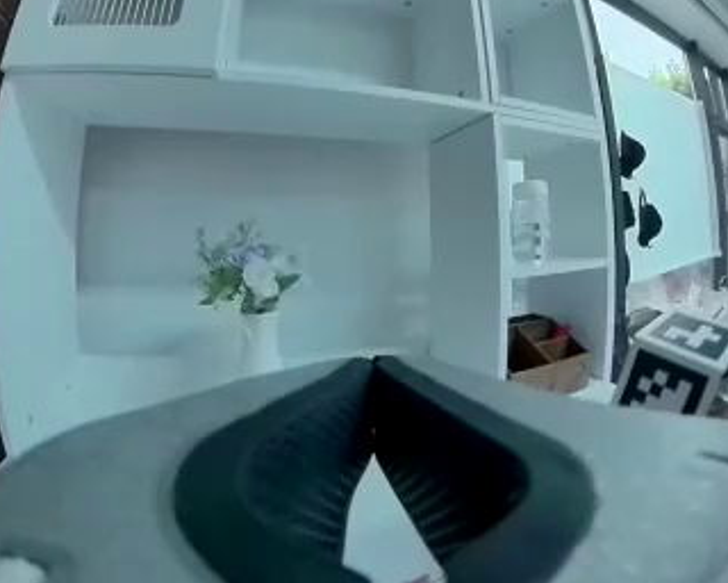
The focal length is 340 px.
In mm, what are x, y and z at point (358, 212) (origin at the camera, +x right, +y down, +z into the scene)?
(-13, -171, 739)

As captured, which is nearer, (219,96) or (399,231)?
(219,96)

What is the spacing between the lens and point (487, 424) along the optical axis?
7.8 centimetres

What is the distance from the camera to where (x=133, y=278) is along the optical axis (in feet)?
2.040

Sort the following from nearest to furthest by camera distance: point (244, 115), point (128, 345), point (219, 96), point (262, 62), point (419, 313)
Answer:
point (219, 96), point (244, 115), point (262, 62), point (128, 345), point (419, 313)

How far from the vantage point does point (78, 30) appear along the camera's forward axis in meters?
0.264

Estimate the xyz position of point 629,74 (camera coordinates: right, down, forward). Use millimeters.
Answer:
(1641, -1209, 1467)

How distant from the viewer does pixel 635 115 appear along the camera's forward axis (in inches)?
59.57

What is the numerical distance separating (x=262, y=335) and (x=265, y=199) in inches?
12.37

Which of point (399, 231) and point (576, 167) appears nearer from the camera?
point (576, 167)

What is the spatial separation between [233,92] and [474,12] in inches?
16.28

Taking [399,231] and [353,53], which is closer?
[353,53]

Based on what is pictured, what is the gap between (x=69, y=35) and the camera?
0.262 metres

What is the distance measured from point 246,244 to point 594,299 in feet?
2.100

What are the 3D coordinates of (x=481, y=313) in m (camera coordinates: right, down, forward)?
(0.190, 0.040, 0.557)

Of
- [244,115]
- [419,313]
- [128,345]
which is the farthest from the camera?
[419,313]

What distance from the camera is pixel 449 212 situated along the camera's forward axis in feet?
2.034

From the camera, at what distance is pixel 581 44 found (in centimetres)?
50.5

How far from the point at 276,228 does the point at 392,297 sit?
303 millimetres

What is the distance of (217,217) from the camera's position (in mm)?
651

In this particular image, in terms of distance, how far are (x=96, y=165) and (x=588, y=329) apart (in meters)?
1.041

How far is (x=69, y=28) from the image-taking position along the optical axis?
26.0 cm

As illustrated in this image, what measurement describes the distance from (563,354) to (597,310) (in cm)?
10.9
